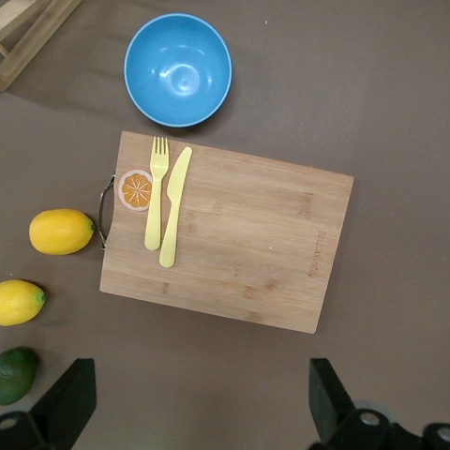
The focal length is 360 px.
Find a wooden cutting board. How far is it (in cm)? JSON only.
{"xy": [262, 219], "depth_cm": 51.5}
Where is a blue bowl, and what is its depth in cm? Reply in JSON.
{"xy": [178, 61], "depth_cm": 48.4}
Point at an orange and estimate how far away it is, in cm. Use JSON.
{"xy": [134, 183], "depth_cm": 50.7}
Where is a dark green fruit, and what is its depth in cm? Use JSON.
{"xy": [11, 372], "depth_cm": 51.6}
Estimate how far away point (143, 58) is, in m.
0.468
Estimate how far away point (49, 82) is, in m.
0.502
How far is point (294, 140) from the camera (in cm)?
50.9
